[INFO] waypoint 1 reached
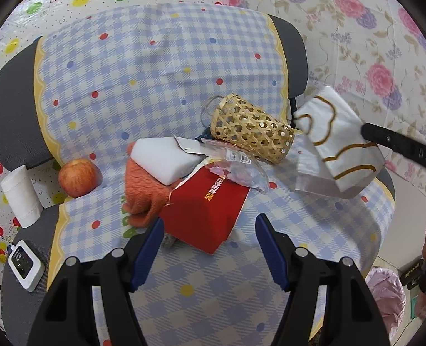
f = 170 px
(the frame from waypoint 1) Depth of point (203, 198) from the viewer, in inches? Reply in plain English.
7.6 inches.
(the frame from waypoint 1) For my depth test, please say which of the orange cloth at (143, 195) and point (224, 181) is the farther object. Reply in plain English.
Farther: point (224, 181)
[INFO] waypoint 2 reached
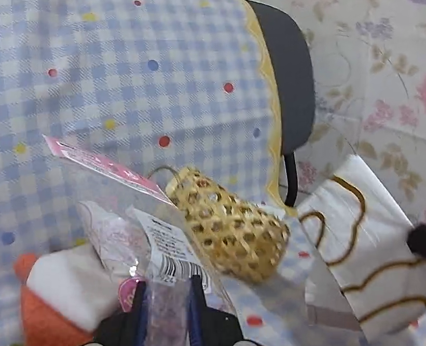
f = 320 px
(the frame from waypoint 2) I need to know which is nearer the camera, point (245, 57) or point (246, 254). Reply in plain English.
Point (246, 254) is closer to the camera.
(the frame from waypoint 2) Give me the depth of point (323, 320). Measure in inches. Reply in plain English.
Somewhere near 9.1 inches.
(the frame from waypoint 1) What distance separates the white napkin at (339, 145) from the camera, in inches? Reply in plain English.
It's about 6.0 inches away.
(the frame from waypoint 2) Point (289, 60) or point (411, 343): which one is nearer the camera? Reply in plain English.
It looks like point (411, 343) is nearer.
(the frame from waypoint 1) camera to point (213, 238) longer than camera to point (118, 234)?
nope
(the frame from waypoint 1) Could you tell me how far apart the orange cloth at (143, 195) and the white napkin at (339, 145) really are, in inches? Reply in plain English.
8.9 inches
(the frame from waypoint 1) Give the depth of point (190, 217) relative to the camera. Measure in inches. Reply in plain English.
It's about 6.7 inches away.
